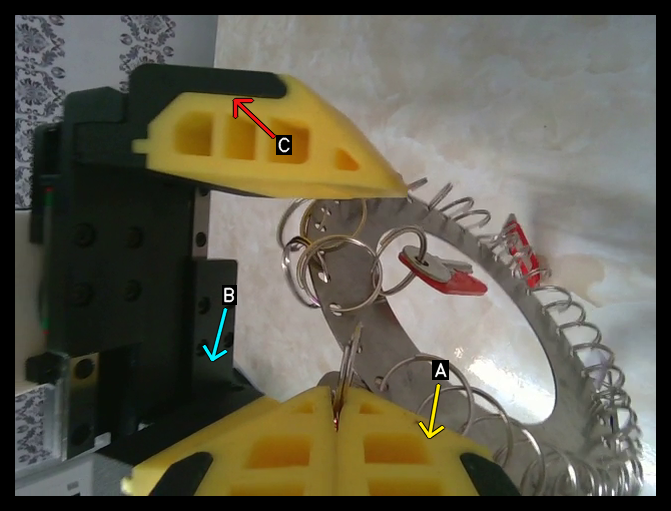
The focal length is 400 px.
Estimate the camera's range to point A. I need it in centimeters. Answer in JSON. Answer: {"answer_cm": 7}
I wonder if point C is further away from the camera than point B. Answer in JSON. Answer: {"answer": false}
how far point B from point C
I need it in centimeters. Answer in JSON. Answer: {"answer_cm": 10}
